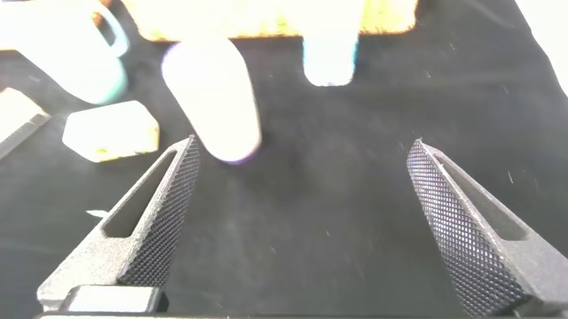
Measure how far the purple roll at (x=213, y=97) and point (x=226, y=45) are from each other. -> 1.9 inches
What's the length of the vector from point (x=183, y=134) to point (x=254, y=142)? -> 3.9 inches
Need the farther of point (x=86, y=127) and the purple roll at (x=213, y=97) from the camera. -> Point (x=86, y=127)
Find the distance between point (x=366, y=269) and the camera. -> 9.9 inches
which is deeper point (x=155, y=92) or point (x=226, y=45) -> Point (x=155, y=92)
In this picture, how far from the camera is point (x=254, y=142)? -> 11.9 inches
